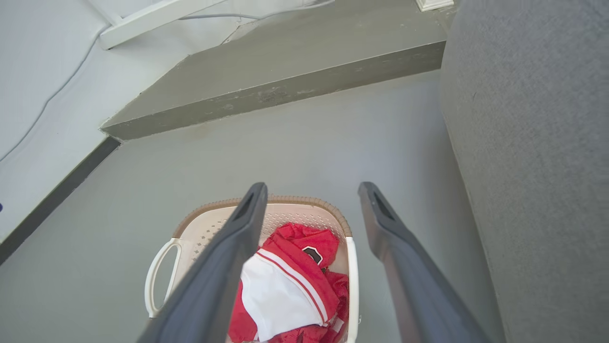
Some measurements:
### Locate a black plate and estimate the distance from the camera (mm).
This image doesn't seem to have a black plate in it.

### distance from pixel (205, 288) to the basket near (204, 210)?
A straight line from pixel (205, 288) to the basket near (204, 210) would be 329 millimeters long.

